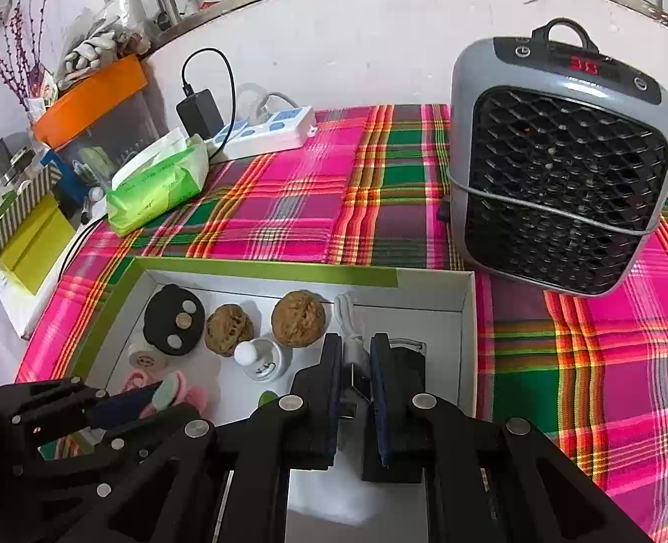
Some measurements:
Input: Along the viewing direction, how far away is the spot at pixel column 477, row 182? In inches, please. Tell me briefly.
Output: The spot at pixel column 477, row 182 is at a depth of 4.9 in.
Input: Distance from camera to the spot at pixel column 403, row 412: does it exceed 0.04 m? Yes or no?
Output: yes
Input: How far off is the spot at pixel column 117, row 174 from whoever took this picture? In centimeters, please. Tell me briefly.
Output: The depth of the spot at pixel column 117, row 174 is 28.1 cm.
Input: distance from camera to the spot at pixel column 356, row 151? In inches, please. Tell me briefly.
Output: In camera coordinates, the spot at pixel column 356, row 151 has a depth of 11.7 in.
